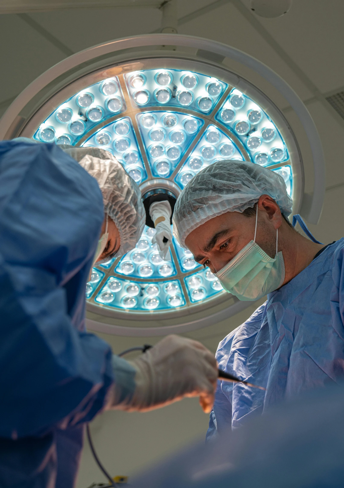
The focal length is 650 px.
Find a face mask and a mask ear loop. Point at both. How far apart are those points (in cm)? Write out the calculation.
Face mask: at (252, 271), depth ~ 133.4 cm
Mask ear loop: at (256, 221), depth ~ 135.6 cm
Gap in the image plane ~ 10.4 cm
Depth gap = 135.6 - 133.4 = 2.2 cm
Straight-line distance = sqrt(gap in the image plane**2 + depth gap**2) = sqrt(10.4**2 + 2.2**2) = 10.6 cm
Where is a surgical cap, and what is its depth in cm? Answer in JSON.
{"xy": [226, 193], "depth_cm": 131.9}
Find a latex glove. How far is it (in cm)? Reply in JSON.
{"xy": [172, 375], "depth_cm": 89.4}
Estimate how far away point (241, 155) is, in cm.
131.2
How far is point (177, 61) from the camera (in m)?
1.174
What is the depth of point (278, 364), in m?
1.236
